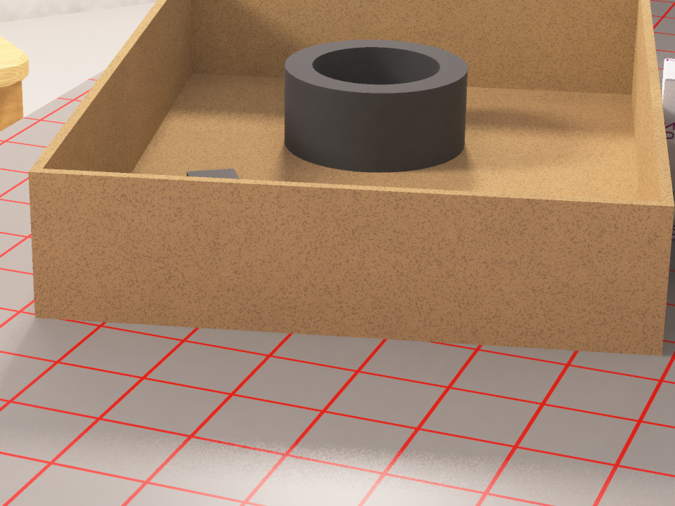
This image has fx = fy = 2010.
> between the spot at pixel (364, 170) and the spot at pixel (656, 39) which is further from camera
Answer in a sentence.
It would be the spot at pixel (656, 39).
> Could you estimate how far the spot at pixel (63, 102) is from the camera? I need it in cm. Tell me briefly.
Maybe 128 centimeters.
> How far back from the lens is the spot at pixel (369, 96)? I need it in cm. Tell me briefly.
Estimated at 114 centimeters.
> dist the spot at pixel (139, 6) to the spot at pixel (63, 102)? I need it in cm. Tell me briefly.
303 centimeters
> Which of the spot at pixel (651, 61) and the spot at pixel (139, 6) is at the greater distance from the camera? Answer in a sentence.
The spot at pixel (139, 6) lies farther out.
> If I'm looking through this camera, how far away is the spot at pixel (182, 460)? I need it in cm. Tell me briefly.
84 centimeters.
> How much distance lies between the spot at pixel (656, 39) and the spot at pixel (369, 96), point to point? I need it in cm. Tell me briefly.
Around 37 centimeters, point to point.
